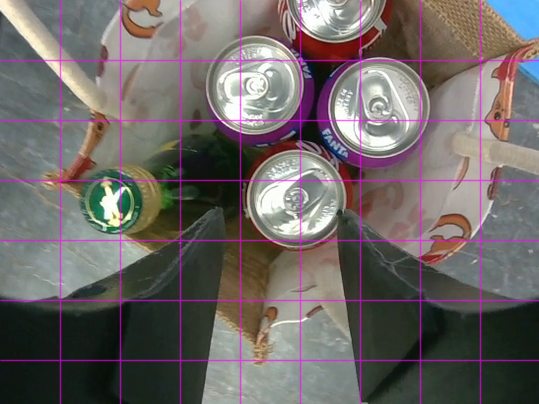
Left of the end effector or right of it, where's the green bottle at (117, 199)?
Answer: Left
